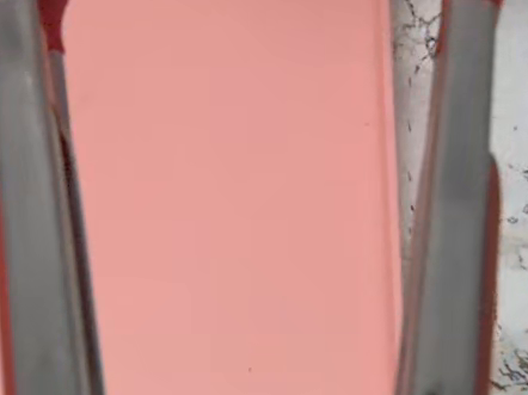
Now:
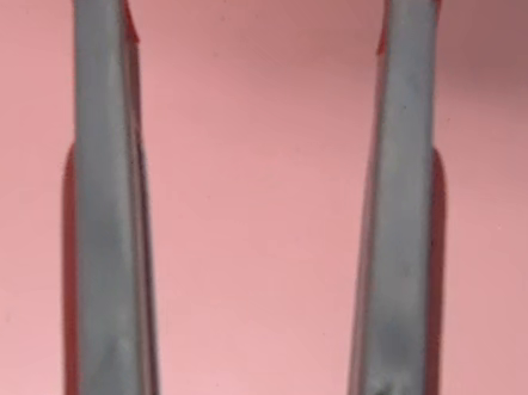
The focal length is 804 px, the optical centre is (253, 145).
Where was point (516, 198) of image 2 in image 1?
[179, 237]
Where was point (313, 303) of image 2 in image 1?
hidden
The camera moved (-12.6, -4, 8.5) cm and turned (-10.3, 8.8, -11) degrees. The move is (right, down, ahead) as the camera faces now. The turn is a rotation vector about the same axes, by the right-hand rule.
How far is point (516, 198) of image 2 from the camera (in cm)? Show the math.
Same point in image 1: (179, 237)
Lens distortion: small
Without the rotation = (179, 237) rotated by (10.3, -8.8, 11) degrees = (50, 65)
Disparity in x = 50 − 516 = -466 px
Pixels from centre = 50 − 253 = -203 px
Depth = (focal length × move right − pixels from centre × move ahead) ÷ disparity = (804 × (-12.6) − (-203) × 8.5) ÷ (-466) = (-10130.4 − (-1725.5)) ÷ (-466) = -8404.9 ÷ (-466) = 18.0 cm
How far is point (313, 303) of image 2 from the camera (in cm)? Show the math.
Same point in image 1: hidden, so can't triangulate
Depth ≈ 18.6 cm
